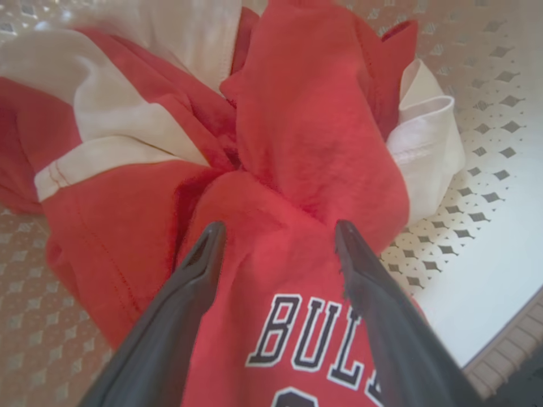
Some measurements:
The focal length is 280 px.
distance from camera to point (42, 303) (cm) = 16.8
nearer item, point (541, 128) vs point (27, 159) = point (541, 128)
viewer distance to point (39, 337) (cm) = 15.5
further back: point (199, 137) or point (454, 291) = point (199, 137)
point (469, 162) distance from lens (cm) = 14.8
